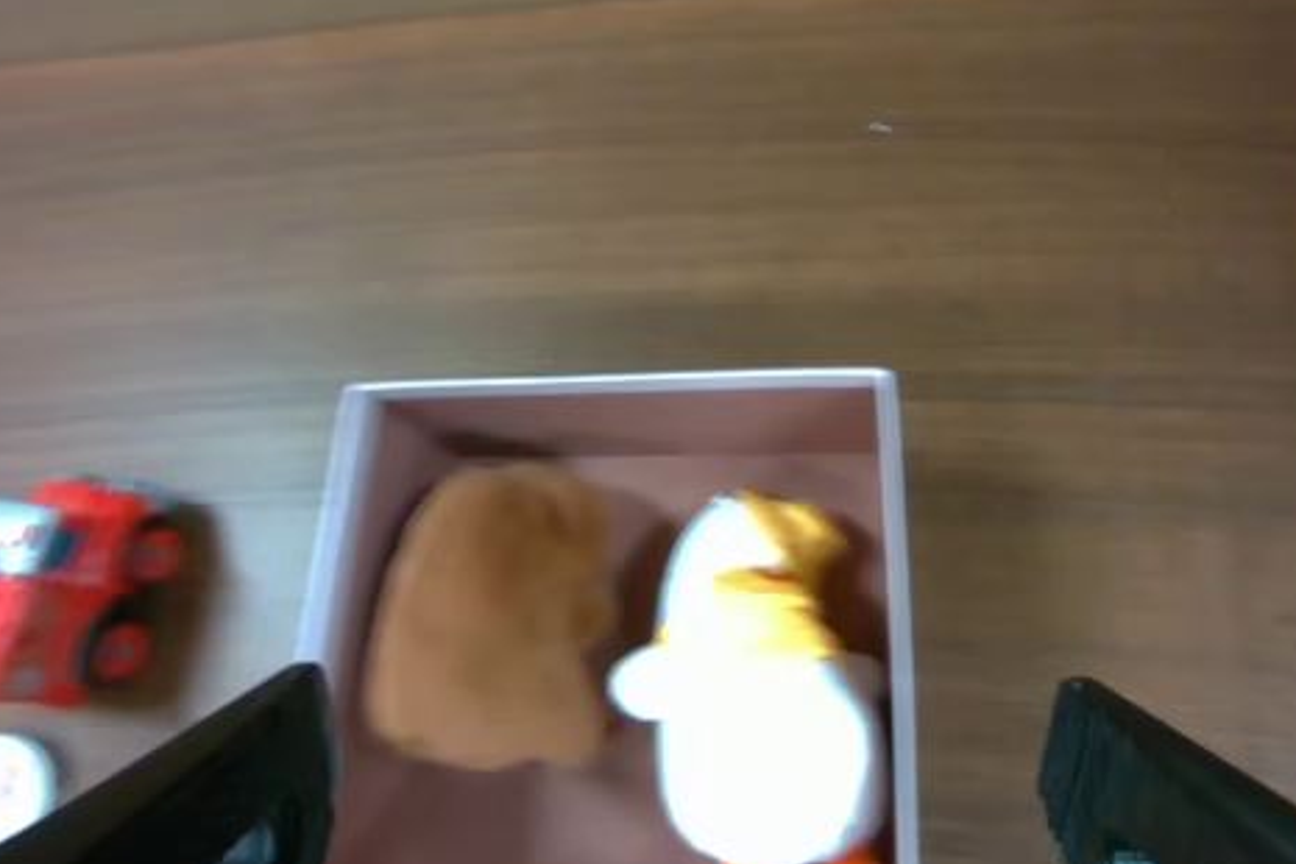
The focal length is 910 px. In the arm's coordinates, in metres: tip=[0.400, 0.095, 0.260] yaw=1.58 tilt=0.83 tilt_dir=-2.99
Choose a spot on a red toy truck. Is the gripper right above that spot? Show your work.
Red toy truck: at (29, 631)
Where the gripper would land: (806, 736)
Offset right in the picture: about -0.303 m
Offset up in the picture: about 0.034 m
Picture right, in the arm's axes = (cos(yaw), sin(yaw)) = (cos(1.58), sin(1.58)) = (-0.009, 1.000)
Picture up, in the arm's axes = (-sin(yaw), cos(yaw)) = (-1.000, -0.009)
Move = offset right * picture right + offset up * picture up = -0.303 * (-0.009, 1.000) + 0.034 * (-1.000, -0.009) = (-0.031, -0.303) m
Goal = tip + move = (0.400, 0.095) + (-0.031, -0.303) = (0.369, -0.208) m
Length of the move = sqrt((-0.031)^2 + (-0.303)^2) = 0.305 m
Lined up (within 0.02 m)? 0.305 >= 0.02, so no
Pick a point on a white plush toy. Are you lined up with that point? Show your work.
White plush toy: at (748, 684)
Where the gripper would land: (806, 736)
Offset right in the picture: about -0.019 m
Offset up in the picture: about 0.016 m
Picture right, in the arm's axes = (cos(yaw), sin(yaw)) = (cos(1.58), sin(1.58)) = (-0.009, 1.000)
Picture up, in the arm's axes = (-sin(yaw), cos(yaw)) = (-1.000, -0.009)
Move = offset right * picture right + offset up * picture up = -0.019 * (-0.009, 1.000) + 0.016 * (-1.000, -0.009) = (-0.016, -0.019) m
Goal = tip + move = (0.400, 0.095) + (-0.016, -0.019) = (0.384, 0.076) m
Length of the move = sqrt((-0.016)^2 + (-0.019)^2) = 0.025 m
Lined up (within 0.02 m)? 0.025 >= 0.02, so no
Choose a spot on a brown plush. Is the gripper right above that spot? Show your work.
Brown plush: at (494, 614)
Where the gripper would land: (806, 736)
Offset right in the picture: about -0.102 m
Offset up in the picture: about 0.037 m
Picture right, in the arm's axes = (cos(yaw), sin(yaw)) = (cos(1.58), sin(1.58)) = (-0.009, 1.000)
Picture up, in the arm's axes = (-sin(yaw), cos(yaw)) = (-1.000, -0.009)
Move = offset right * picture right + offset up * picture up = -0.102 * (-0.009, 1.000) + 0.037 * (-1.000, -0.009) = (-0.036, -0.102) m
Goal = tip + move = (0.400, 0.095) + (-0.036, -0.102) = (0.364, -0.007) m
Length of the move = sqrt((-0.036)^2 + (-0.102)^2) = 0.108 m
Lined up (within 0.02 m)? 0.108 >= 0.02, so no
